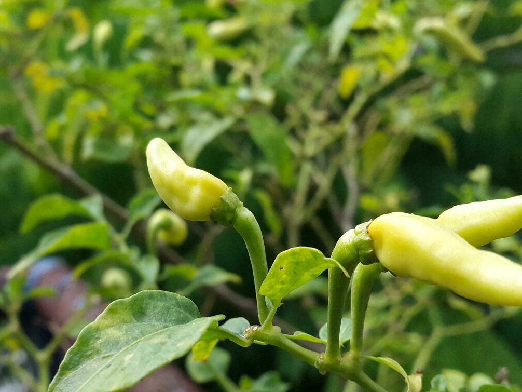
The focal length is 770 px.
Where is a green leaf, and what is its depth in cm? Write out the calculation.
Location: (66, 242)
Endpoints: (10, 270), (109, 228)
Apparent size = √((109 - 10)² + (270 - 228)²) = 108 px
Actual size ≈ 3.5 cm
Depth = focal length · actual size / apparent size = 770 · 3.5 / 108 = 25.0 cm
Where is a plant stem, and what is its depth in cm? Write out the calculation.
Location: (253, 254)
Endpoints: (243, 205), (265, 319)
Apparent size = √((265 - 243)² + (319 - 205)²) = 116 px
Actual size ≈ 2.5 cm
Depth = focal length · actual size / apparent size = 770 · 2.5 / 116 = 16.6 cm
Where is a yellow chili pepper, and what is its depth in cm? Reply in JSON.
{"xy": [452, 261], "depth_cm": 13.6}
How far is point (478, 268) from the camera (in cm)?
13.3
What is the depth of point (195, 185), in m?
0.165
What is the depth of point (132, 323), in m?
0.152
